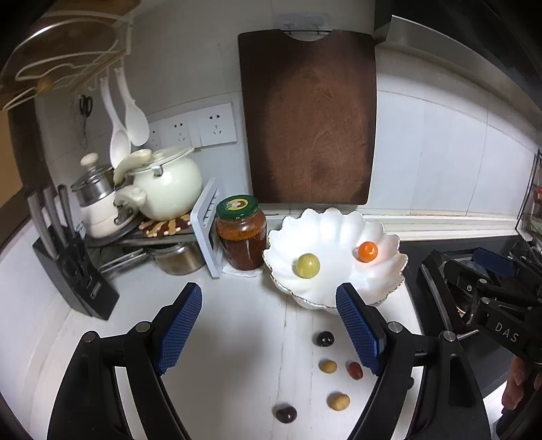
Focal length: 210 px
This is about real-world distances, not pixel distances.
Can you estimate how far pixel <280, 214> is from pixel <242, 301>? Roughly is fine.
~10 in
How far does pixel <216, 357> lie from the point of view of this shot? Roughly is fine.
~11 in
farther from camera: pixel <242, 301> than pixel <297, 201>?
no
Along the viewing direction, how far away is pixel <280, 214>? Roughly is fine.
~21 in
Camera distance of pixel <139, 117>? Roughly is fine.
~12 in
What's the distance to pixel <203, 116> from the camera position? Roughly is fine.
~15 in
